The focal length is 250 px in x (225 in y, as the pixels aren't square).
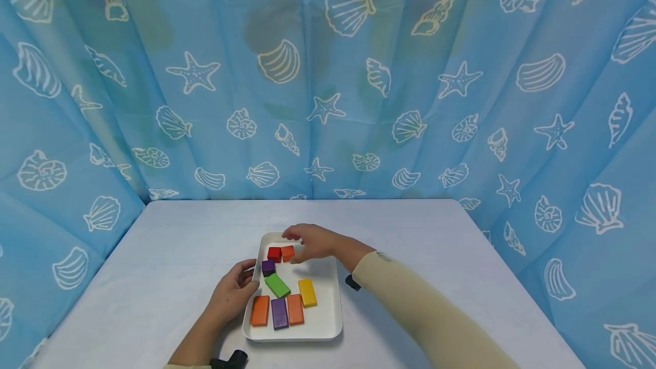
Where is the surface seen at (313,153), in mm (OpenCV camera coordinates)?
(-25, -100, 728)

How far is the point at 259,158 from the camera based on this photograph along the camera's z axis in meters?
0.719

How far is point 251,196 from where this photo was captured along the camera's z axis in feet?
2.665

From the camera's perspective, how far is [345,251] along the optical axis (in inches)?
19.44

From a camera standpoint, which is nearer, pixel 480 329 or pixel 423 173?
pixel 480 329

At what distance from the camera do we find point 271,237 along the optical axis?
0.648 m

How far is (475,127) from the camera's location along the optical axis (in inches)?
27.65

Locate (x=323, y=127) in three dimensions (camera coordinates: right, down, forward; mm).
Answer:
(2, -168, 666)

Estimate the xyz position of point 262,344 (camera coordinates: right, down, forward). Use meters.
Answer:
(-0.115, 0.337, 0.486)

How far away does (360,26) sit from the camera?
0.509 metres

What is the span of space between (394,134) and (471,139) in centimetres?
24.8

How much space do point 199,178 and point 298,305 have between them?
0.477 m

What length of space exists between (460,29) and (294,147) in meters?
0.474

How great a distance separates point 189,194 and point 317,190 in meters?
0.391

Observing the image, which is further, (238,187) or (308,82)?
(238,187)

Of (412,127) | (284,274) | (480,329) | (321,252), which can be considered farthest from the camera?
(412,127)

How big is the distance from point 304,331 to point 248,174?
1.536 feet

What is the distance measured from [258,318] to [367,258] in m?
0.261

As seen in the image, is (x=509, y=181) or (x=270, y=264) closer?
(x=270, y=264)

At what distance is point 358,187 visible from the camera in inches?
31.92

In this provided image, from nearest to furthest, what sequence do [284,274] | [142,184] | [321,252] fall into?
1. [321,252]
2. [284,274]
3. [142,184]

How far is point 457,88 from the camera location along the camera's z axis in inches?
24.41

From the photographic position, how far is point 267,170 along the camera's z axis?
0.750 m
